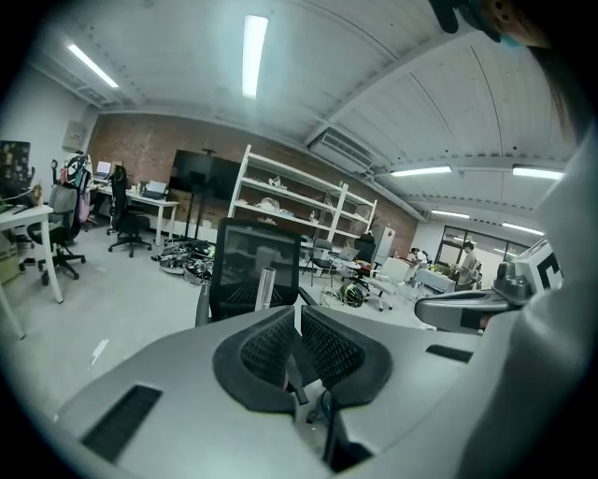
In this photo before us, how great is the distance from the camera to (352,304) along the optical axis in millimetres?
2170

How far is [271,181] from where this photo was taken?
2716mm

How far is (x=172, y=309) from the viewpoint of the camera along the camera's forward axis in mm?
1037

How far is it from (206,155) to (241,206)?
1.206m

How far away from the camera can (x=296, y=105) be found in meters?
1.989

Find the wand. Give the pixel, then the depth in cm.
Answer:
(265, 286), 30.0 cm

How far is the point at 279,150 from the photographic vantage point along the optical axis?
2.984m

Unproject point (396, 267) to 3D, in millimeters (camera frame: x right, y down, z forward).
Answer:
(1988, 602, 2491)

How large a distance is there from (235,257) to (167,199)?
3.042m

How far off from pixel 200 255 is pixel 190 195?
150.0 cm

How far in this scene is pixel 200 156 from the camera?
6.934 feet

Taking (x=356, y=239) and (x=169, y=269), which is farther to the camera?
(x=356, y=239)

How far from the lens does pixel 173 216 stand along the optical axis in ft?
7.786

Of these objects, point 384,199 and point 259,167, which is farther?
point 384,199

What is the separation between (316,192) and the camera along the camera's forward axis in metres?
3.456

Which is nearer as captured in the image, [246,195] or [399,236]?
[246,195]

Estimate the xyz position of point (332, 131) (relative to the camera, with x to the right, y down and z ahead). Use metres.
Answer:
(0.691, -2.128, 2.427)

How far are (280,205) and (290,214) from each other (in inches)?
26.20
